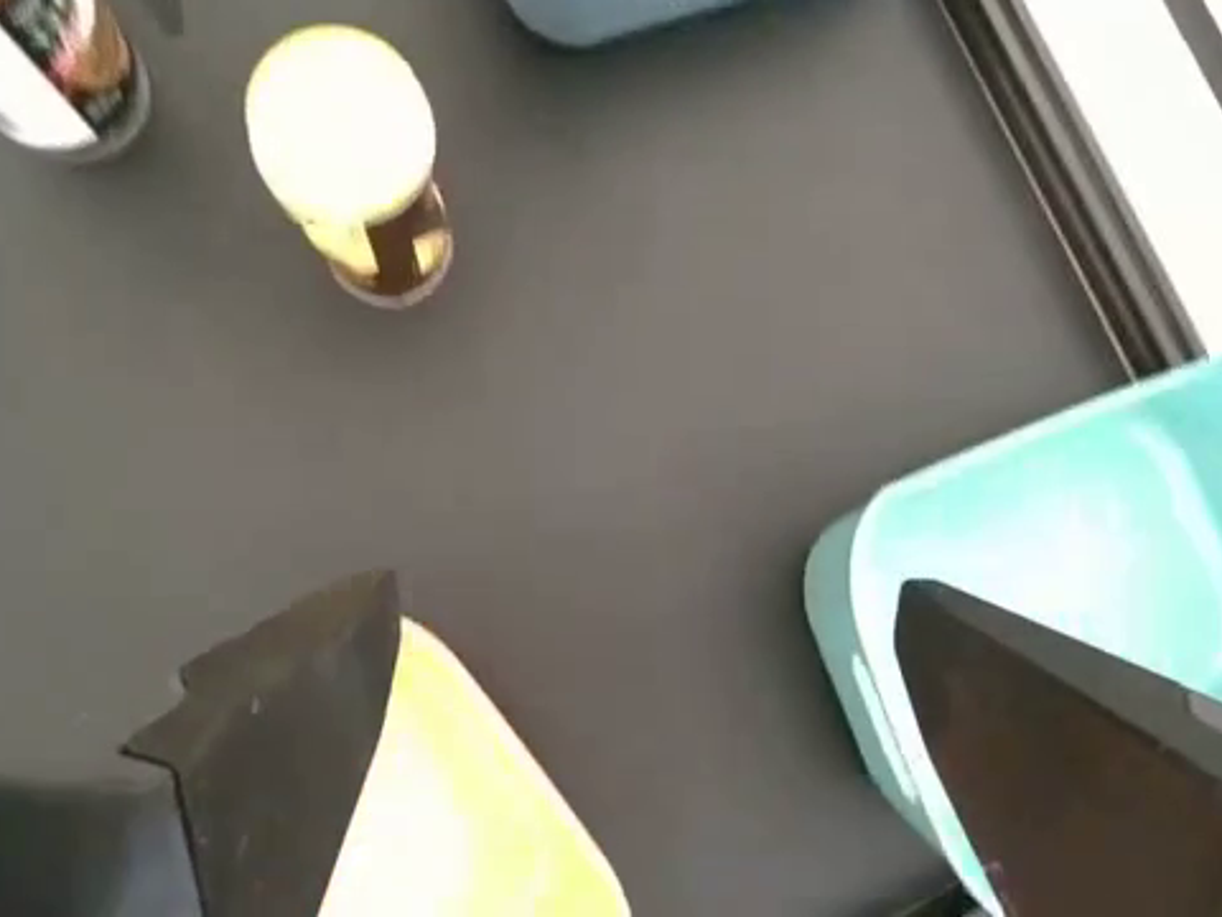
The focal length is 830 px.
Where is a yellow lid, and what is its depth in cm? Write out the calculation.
Location: (339, 115)
Endpoints: (248, 124), (434, 124)
Size in the image = 434 - 248 = 186 px
True size ≈ 5.0 cm
Depth = focal length * true size / size in the image = 830 * 5.0 / 186 = 22.3 cm
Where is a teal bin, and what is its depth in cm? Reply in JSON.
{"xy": [1149, 523], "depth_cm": 34.4}
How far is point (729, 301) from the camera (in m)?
0.34
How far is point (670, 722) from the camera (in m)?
0.32
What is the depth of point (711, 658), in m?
0.32
